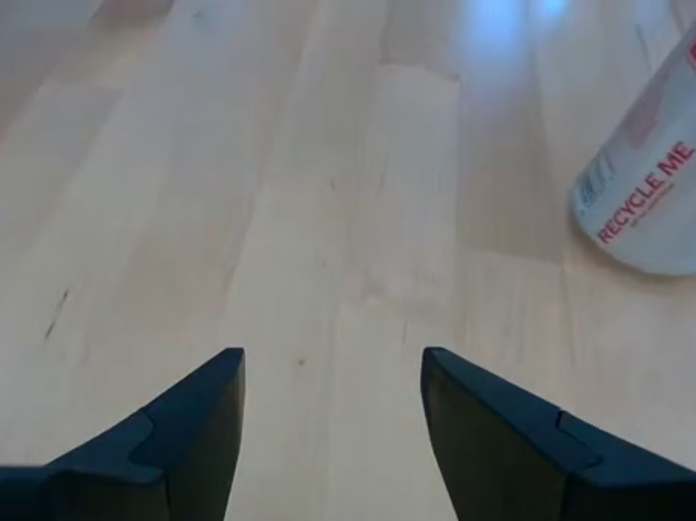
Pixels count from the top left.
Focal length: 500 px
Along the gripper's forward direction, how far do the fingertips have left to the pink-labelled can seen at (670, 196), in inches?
3.3 inches ahead.
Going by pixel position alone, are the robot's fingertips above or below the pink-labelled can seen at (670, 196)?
In the photo, the robot's fingertips are below the pink-labelled can seen at (670, 196).
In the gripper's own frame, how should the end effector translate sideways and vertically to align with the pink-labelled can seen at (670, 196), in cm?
Move 13.1 centimetres to the right and 2.3 centimetres up.
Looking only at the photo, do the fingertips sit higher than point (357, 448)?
Yes.
